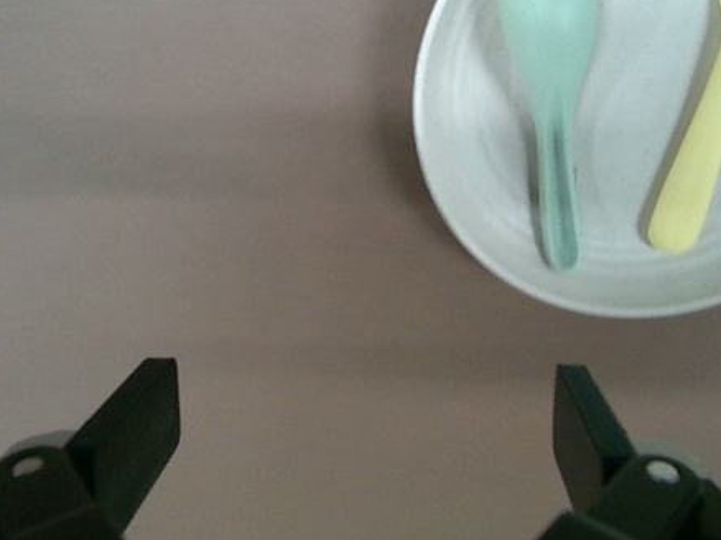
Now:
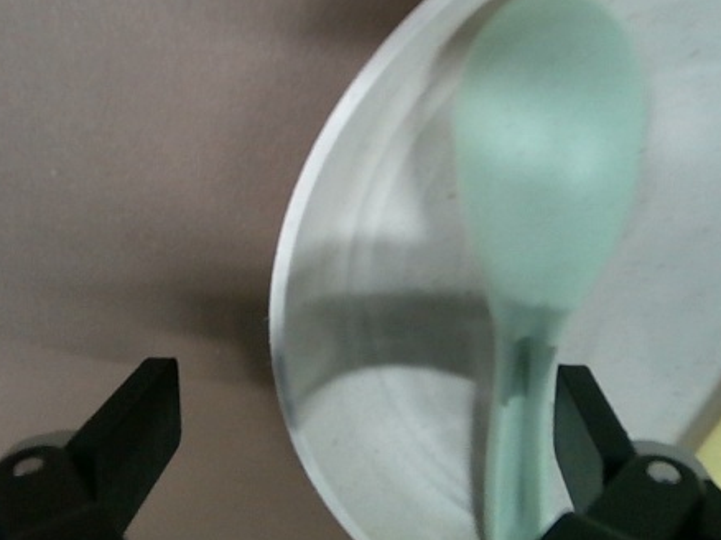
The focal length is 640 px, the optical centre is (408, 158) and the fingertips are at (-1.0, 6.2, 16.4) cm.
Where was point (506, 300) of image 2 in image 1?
[539, 91]
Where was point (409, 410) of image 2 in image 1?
[492, 181]
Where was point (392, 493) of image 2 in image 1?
[489, 228]
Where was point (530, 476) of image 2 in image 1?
[566, 207]
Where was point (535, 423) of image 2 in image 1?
[565, 175]
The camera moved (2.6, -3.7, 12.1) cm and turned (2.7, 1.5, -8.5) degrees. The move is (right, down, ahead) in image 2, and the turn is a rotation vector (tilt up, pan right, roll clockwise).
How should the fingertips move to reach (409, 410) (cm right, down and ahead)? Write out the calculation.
In image 1: (492, 181)
Lens distortion: small
With the camera's turn undone = (492, 181) rotated by (-2.7, -1.5, 8.5) degrees = (469, 222)
Shift in y = 222 − 410 = -188 px
Pixels from centre = 222 − 158 = 64 px
Depth = (focal length × move down − pixels from centre × move ahead) / shift = (640 × (-3.7) − 64 × 12.1) / (-188) = (-2368 − 774.4) / (-188) = -3142.4 / (-188) = 16.7 cm
Right of the camera = (x − centre x) × depth / focal length = (409 − 408) × 16.7 / 640 = 0.0 cm
Down from the camera = (y − centre y) × depth / focal length = (410 − 158) × 16.7 / 640 = 6.6 cm
Offset = (right, down, depth) − fingertips = (0.0, 6.6, 16.7) − (-1.0, 6.2, 16.4) = (1.0, 0.4, 0.3) cm
If I closed now, would that point be between the fingertips? yes
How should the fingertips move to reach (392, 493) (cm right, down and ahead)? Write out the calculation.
In image 1: (489, 228)
Lens distortion: small
With the camera's turn undone = (489, 228) rotated by (-2.7, -1.5, 8.5) degrees = (459, 268)
Shift in y = 268 − 493 = -225 px
Pixels from centre = 268 − 158 = 110 px
Depth = (focal length × move down − pixels from centre × move ahead) / shift = (640 × (-3.7) − 110 × 12.1) / (-225) = (-2368 − 1331) / (-225) = -3699 / (-225) = 16.4 cm
Right of the camera = (x − centre x) × depth / focal length = (392 − 408) × 16.4 / 640 = -0.4 cm
Down from the camera = (y − centre y) × depth / focal length = (493 − 158) × 16.4 / 640 = 8.6 cm
Offset = (right, down, depth) − fingertips = (-0.4, 8.6, 16.4) − (-1.0, 6.2, 16.4) = (0.6, 2.4, 0.0) cm
If I closed now, would that point be between the fingertips? no
